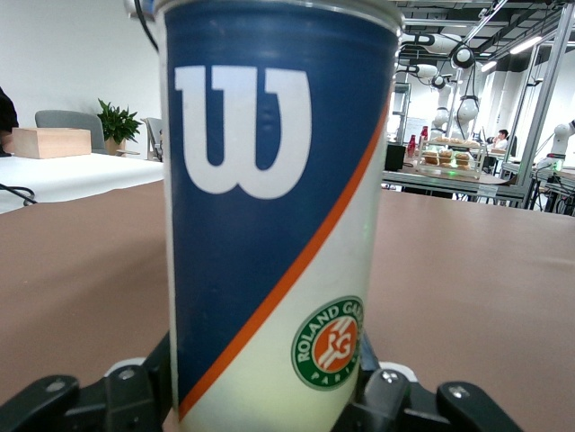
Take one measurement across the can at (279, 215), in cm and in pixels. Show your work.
Physical size ≈ 5.3 cm
Opposite edges: (167, 215), (375, 215)
Size in pixels = 375 - 167 = 208 px
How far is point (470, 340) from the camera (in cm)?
33.0
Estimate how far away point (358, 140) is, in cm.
7.8
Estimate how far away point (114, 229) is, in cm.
53.1
